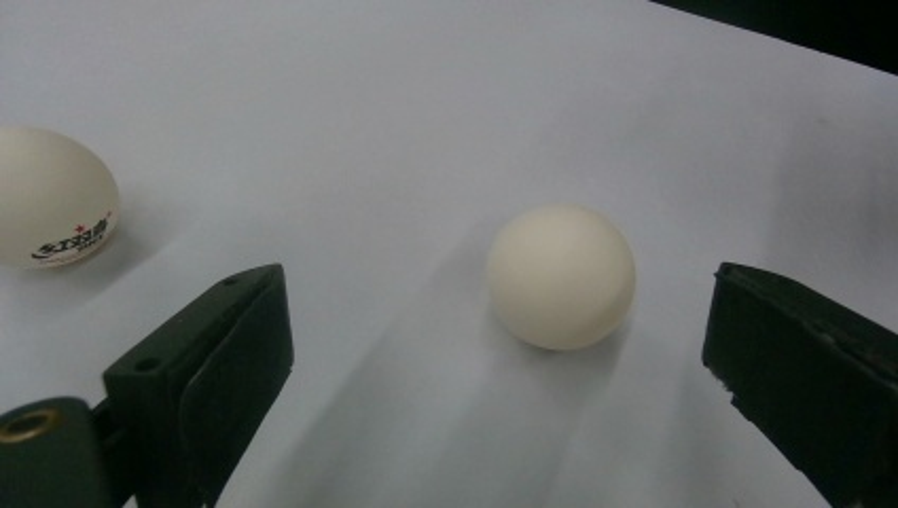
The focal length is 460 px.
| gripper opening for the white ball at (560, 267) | 3.8 cm. |
